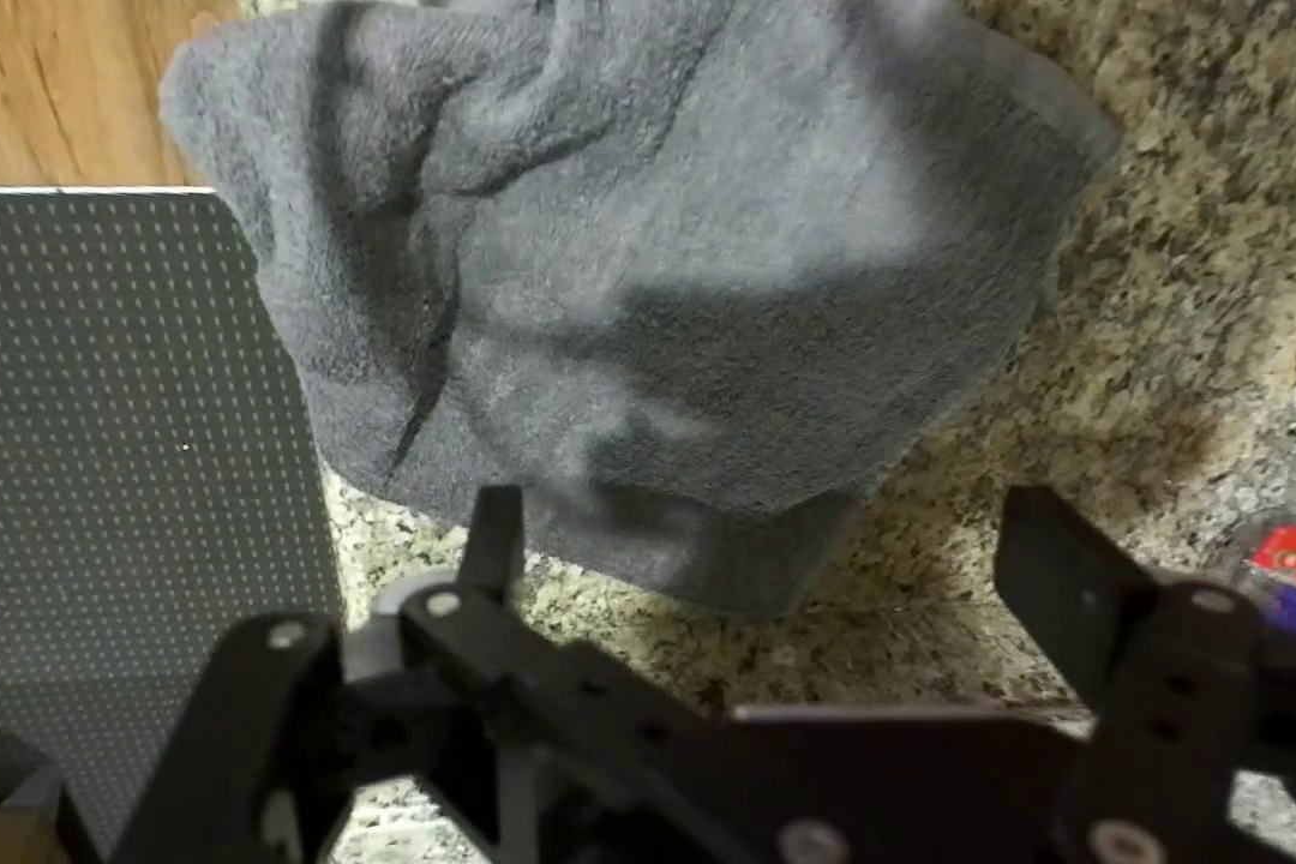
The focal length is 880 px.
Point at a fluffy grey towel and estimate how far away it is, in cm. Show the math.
Pixel: (652, 229)
Endpoints: (268, 307), (1032, 307)
Apparent size = 1032 - 268 = 764 px
Actual size ~ 31.4 cm
Depth = focal length * actual size / apparent size = 880 * 31.4 / 764 = 36.2 cm
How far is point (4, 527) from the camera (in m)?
1.431
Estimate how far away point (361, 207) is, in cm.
29.2
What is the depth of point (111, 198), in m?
1.186
